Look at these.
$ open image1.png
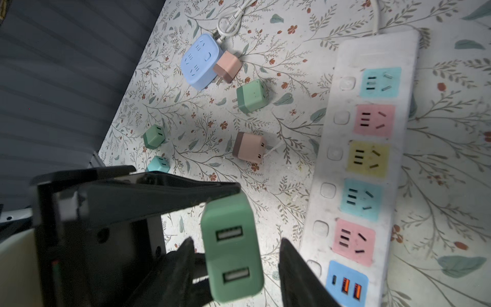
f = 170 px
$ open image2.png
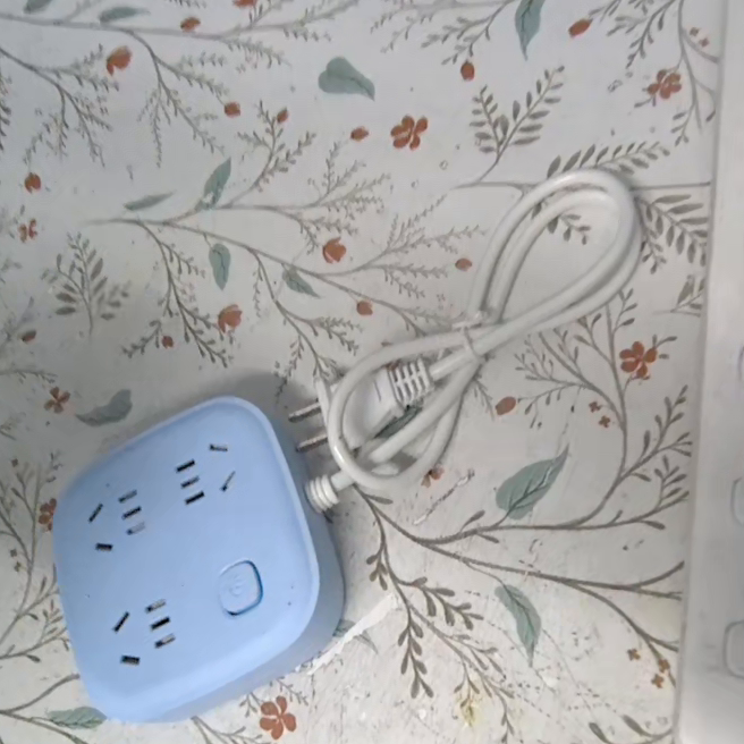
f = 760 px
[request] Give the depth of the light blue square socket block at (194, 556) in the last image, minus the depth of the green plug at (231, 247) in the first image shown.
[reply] 19.5cm
